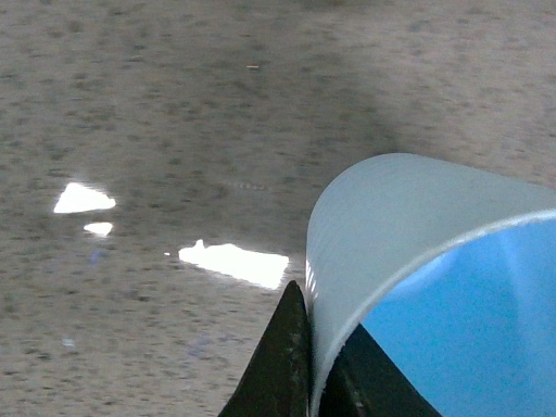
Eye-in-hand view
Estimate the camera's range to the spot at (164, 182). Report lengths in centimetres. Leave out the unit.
15.3
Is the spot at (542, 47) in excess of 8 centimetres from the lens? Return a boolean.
true
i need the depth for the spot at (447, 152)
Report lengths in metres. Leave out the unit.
0.185
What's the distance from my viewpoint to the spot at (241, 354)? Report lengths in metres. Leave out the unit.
0.175
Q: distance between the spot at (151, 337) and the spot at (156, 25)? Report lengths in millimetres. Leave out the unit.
111
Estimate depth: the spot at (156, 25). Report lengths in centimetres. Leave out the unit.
14.2
